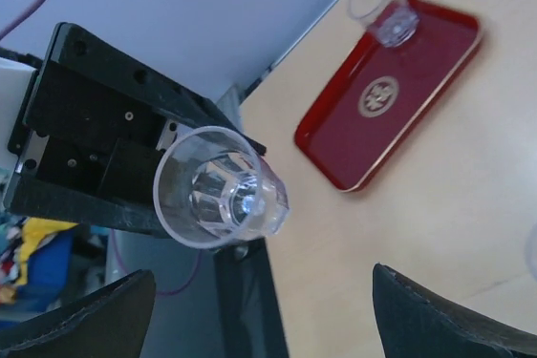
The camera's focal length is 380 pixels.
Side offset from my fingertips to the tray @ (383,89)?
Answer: 0.142 meters right
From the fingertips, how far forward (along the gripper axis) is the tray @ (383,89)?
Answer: 0.355 meters
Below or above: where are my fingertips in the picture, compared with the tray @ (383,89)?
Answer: below
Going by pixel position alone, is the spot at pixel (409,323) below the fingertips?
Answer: yes
